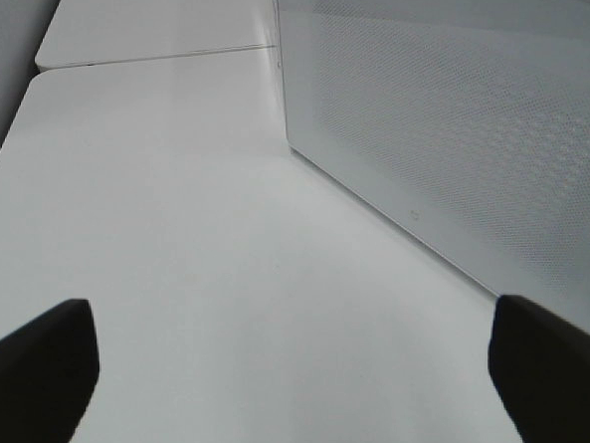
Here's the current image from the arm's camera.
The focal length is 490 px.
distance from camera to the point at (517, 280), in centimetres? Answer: 35.7 cm or so.
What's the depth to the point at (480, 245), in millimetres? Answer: I'd estimate 368 mm.
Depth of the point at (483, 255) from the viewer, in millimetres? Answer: I'd estimate 374 mm.
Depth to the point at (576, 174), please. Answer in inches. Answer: Roughly 10.6 in.
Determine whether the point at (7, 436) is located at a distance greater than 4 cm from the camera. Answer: yes
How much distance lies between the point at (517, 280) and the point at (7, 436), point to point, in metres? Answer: ~0.342 m
